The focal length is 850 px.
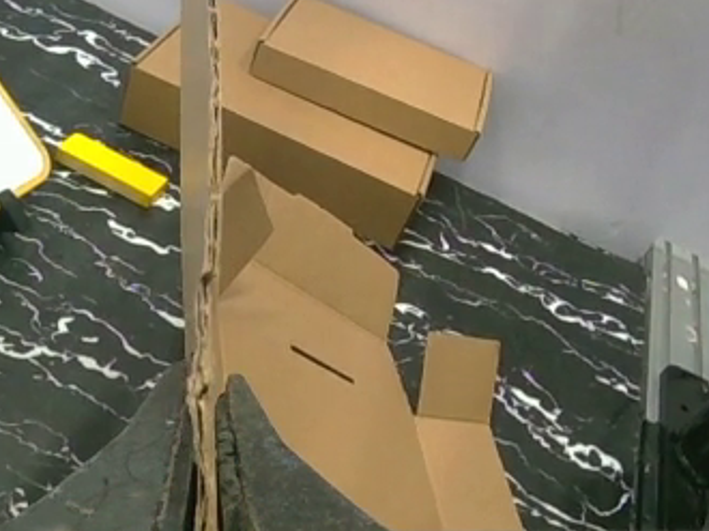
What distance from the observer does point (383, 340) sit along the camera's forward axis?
1.991ft

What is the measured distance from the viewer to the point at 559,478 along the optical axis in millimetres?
606

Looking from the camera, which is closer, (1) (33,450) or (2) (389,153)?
(1) (33,450)

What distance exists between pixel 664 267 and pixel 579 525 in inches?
14.28

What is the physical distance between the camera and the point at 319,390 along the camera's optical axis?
50.8 centimetres

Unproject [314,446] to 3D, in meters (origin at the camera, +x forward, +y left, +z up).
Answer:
(0.477, 0.023, -0.102)

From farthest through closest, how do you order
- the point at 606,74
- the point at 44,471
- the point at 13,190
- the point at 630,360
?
1. the point at 606,74
2. the point at 630,360
3. the point at 13,190
4. the point at 44,471

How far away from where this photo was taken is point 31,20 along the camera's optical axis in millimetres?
790

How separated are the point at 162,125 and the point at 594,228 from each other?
45.3cm

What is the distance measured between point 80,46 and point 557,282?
0.494 m

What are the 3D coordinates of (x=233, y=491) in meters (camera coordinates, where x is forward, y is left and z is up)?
(0.091, 0.013, -0.025)

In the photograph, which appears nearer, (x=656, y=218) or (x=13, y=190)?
(x=13, y=190)

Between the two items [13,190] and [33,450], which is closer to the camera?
[33,450]

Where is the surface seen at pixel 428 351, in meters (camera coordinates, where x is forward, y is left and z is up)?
(0.636, -0.053, -0.064)

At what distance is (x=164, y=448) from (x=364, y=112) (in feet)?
2.139

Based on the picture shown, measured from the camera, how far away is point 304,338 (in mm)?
529

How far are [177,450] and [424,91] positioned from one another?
2.237 ft

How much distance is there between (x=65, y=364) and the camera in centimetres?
51.0

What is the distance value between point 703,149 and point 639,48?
0.379ft

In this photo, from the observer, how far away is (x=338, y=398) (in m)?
0.519

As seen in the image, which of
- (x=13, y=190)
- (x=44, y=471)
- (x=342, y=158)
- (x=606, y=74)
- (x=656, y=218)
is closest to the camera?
(x=44, y=471)

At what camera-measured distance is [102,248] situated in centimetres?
59.9

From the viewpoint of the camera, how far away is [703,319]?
825mm
